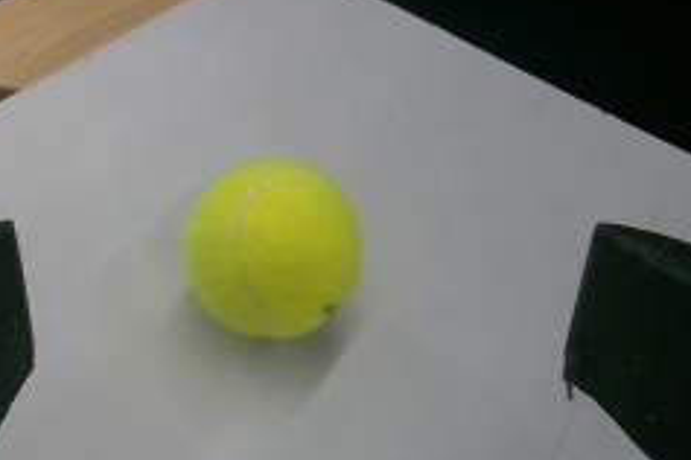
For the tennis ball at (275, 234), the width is 2.4 in.
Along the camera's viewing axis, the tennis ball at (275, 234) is 8.2 in out.
